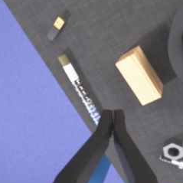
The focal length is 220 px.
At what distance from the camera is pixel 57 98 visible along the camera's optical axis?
4.068ft

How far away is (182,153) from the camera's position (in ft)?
0.912

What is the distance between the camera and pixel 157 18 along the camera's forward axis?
0.229 metres

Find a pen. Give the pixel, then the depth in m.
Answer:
(79, 87), 0.294 m

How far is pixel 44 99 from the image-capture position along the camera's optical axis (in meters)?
1.276

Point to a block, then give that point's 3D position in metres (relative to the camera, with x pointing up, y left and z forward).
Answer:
(140,76), at (0.016, -0.052, 0.234)

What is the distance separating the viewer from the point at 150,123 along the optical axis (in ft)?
0.956

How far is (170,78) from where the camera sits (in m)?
0.253

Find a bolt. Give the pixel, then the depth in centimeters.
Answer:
[176, 162], 29.5 centimeters

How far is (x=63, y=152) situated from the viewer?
4.686ft

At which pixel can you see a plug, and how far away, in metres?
[56,28], 0.268 metres

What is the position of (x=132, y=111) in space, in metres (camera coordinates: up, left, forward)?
(-0.027, -0.055, 0.293)

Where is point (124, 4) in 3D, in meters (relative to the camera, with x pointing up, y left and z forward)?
(0.092, -0.035, 0.236)

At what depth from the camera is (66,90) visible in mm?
317
